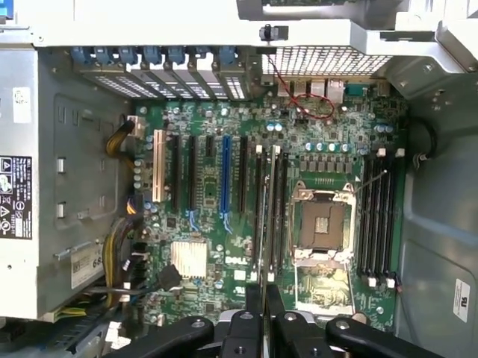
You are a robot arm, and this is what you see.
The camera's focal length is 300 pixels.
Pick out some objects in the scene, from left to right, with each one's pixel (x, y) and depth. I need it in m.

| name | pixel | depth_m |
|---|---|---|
| yellow black wire bundle | [80, 307] | 0.311 |
| yellow black wire bundle | [112, 250] | 0.288 |
| yellow black wire bundle | [113, 144] | 0.296 |
| black cable connector | [128, 126] | 0.306 |
| yellow black wire bundle | [131, 209] | 0.334 |
| black cable connector | [169, 277] | 0.320 |
| green motherboard | [235, 195] | 0.358 |

